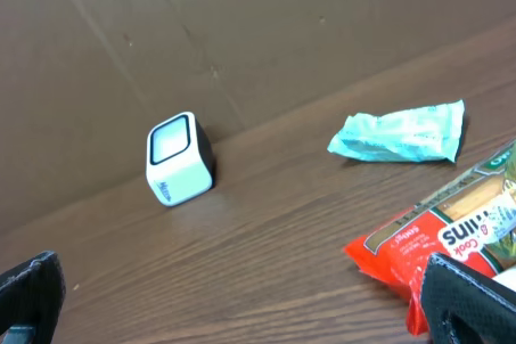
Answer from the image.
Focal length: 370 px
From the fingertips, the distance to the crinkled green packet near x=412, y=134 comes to 33.8 centimetres.
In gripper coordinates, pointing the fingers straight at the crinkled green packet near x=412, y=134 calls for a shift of 17.5 centimetres to the right and 8.5 centimetres down.
